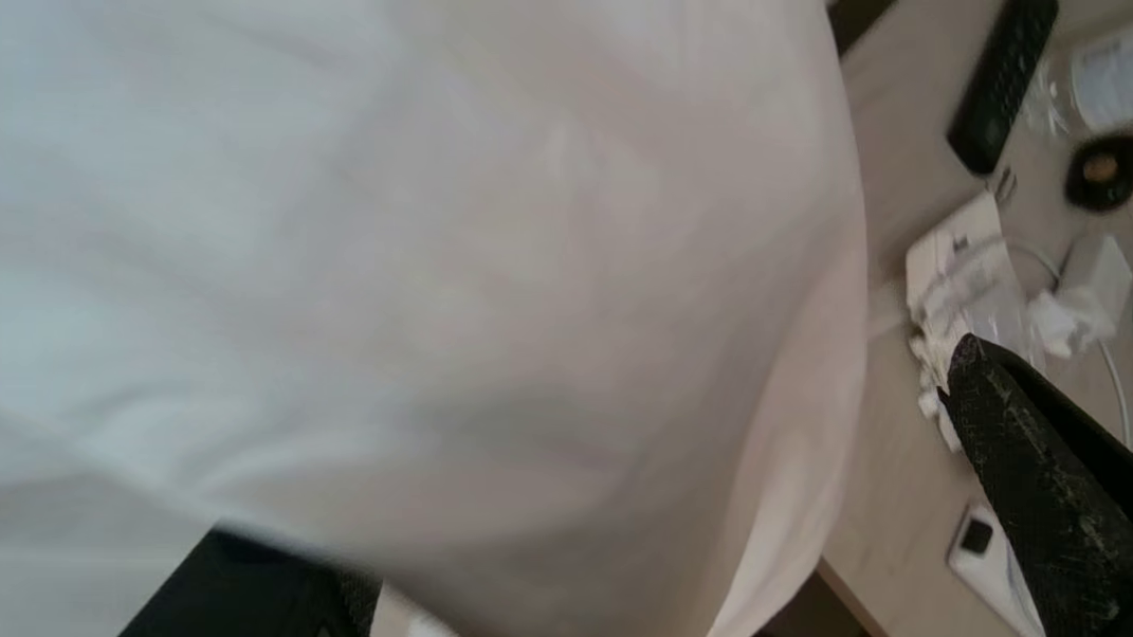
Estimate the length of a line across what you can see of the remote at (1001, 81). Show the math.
True size ~ 4.4 cm
Edges: (974, 70), (1026, 91)
Apparent size = sqrt((1026 - 974)**2 + (91 - 70)**2) = 56 px
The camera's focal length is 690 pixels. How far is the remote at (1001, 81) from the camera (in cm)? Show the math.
Distance = focal length * true size / apparent size = 690 * 4.4 / 56 = 54.2 cm
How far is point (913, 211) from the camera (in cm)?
47.3
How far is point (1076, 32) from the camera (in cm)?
53.8
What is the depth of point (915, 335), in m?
0.473
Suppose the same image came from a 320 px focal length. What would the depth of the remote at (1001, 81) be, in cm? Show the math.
Distance = focal length * true size / apparent size = 320 * 4.4 / 56 = 25.1 cm
